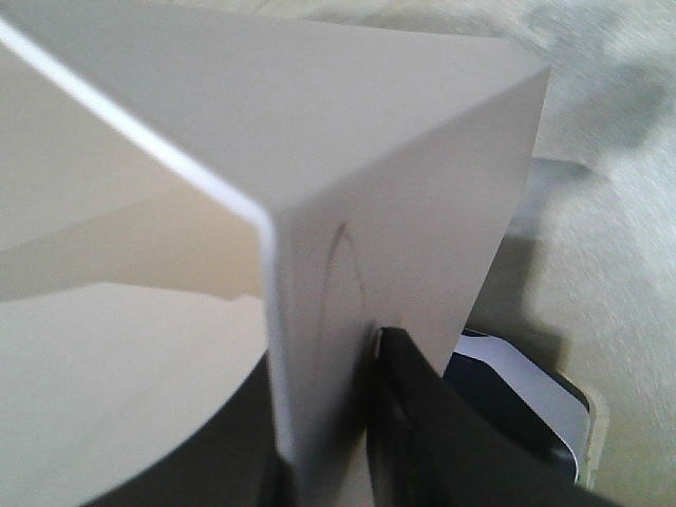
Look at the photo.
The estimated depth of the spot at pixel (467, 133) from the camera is 0.161 metres.
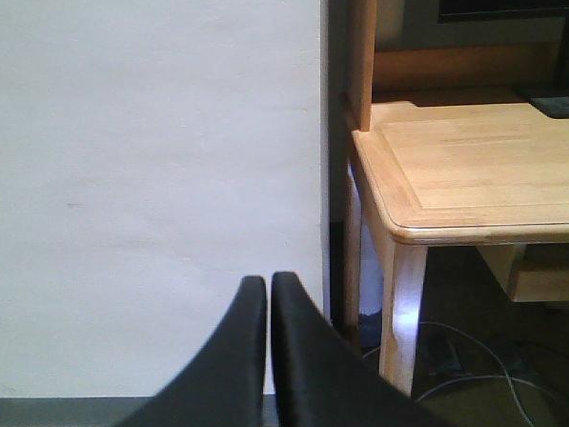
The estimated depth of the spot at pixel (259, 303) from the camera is 0.101 metres.
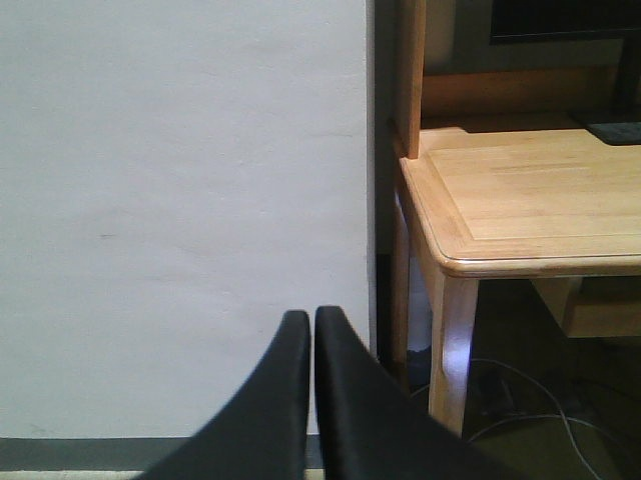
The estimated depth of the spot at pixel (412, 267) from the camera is 1.074 metres.
